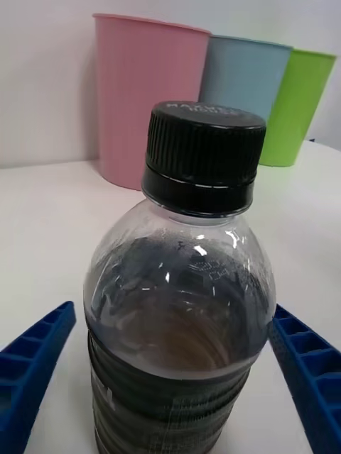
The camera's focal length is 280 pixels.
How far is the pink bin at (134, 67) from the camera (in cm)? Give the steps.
Real size ≈ 22.2 cm
Edges: (124, 186), (152, 20)
Apparent size = √((152 - 124)² + (186 - 20)²) = 168 px
Distance = focal length × real size / apparent size = 280 × 22.2 / 168 = 37.0 cm
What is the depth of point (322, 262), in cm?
33.5
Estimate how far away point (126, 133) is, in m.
0.402
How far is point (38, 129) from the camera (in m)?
0.458
